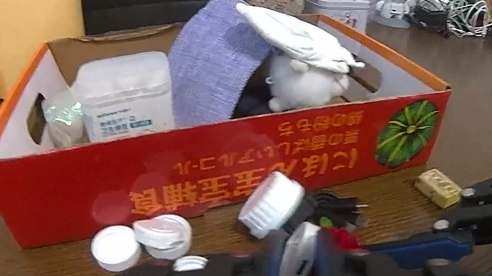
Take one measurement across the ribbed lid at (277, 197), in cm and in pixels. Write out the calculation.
True size ≈ 3.9 cm
Edges: (250, 232), (292, 179)
Size in pixels = √((292 − 250)² + (232 − 179)²) = 68 px
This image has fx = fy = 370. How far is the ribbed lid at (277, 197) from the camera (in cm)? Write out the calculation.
Distance = focal length × true size / size in pixels = 370 × 3.9 / 68 = 21.2 cm
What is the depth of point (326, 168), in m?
0.253
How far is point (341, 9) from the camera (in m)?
0.589
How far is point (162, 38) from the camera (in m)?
0.366
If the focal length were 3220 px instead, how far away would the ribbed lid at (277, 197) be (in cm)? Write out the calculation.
Distance = focal length × true size / size in pixels = 3220 × 3.9 / 68 = 184.7 cm
